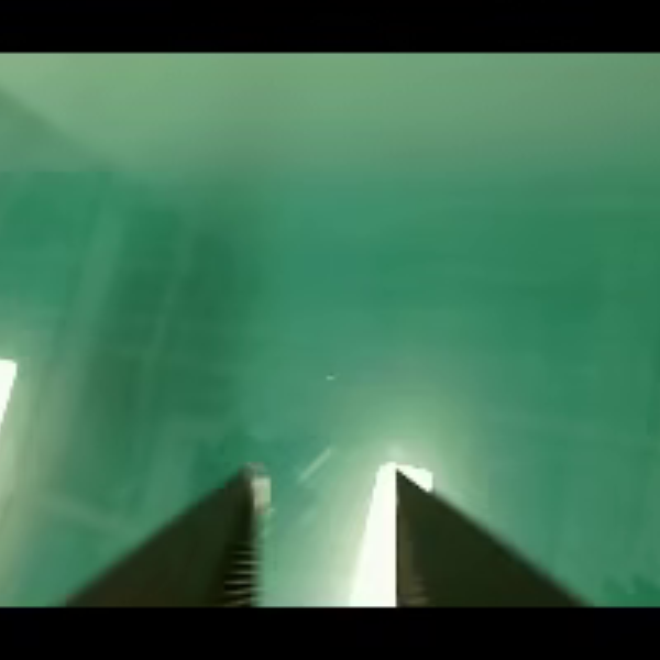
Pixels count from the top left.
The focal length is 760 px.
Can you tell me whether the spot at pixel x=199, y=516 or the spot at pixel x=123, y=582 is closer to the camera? The spot at pixel x=123, y=582
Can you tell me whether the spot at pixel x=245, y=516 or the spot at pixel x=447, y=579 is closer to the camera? The spot at pixel x=447, y=579
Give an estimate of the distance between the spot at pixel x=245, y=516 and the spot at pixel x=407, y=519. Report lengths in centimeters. 3.1 centimeters
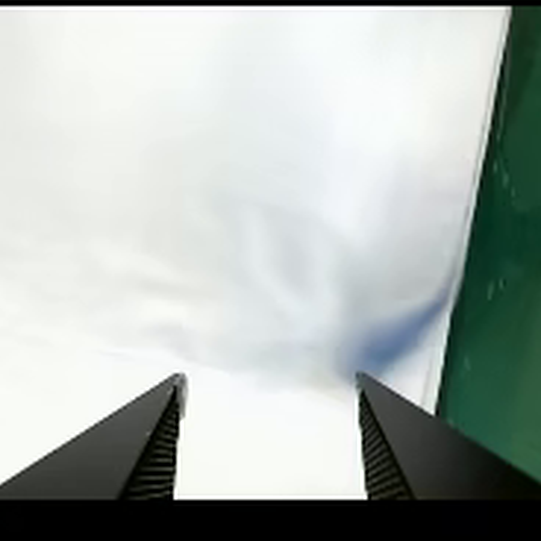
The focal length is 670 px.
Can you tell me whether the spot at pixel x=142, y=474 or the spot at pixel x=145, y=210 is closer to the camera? The spot at pixel x=142, y=474
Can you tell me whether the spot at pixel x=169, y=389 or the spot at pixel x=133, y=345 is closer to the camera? The spot at pixel x=169, y=389
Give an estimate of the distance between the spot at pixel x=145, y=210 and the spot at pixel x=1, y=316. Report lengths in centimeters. 8.4 centimeters
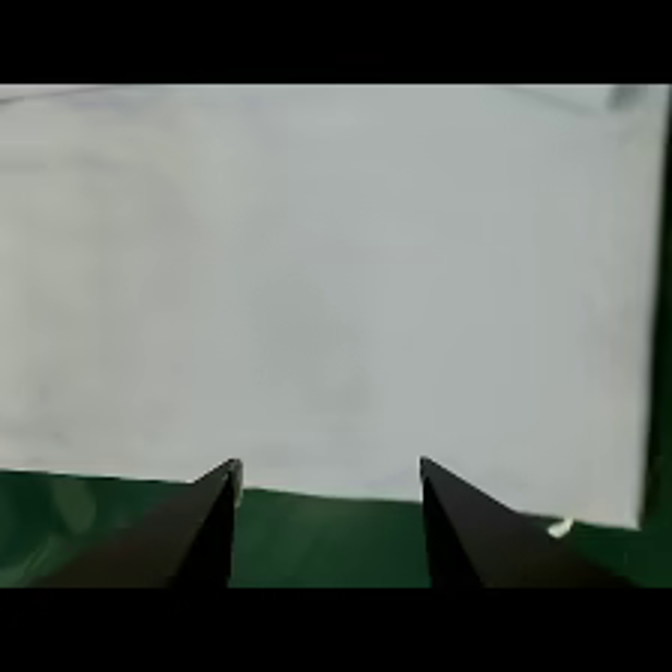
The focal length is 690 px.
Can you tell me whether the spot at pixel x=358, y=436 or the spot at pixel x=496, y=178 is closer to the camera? The spot at pixel x=496, y=178
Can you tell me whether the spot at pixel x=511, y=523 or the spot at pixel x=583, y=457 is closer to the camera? The spot at pixel x=511, y=523
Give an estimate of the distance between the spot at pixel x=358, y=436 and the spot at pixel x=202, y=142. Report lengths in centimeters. 15.8 centimeters
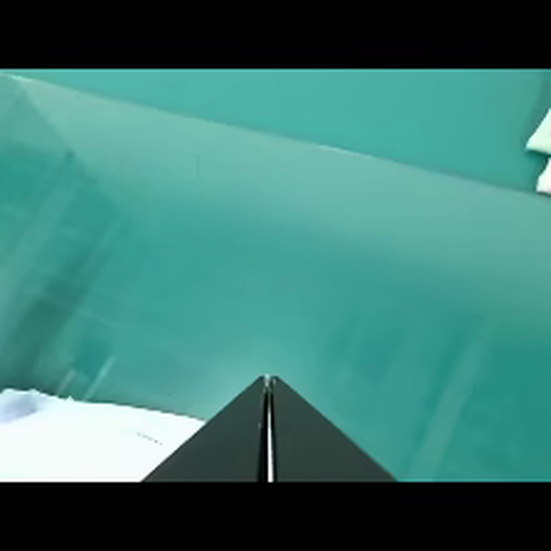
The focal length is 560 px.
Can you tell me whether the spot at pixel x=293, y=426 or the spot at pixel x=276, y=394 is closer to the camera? The spot at pixel x=293, y=426
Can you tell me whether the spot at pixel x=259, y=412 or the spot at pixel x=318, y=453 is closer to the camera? The spot at pixel x=318, y=453
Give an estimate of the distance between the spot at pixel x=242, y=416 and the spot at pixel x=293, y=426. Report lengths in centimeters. 1.3 centimeters
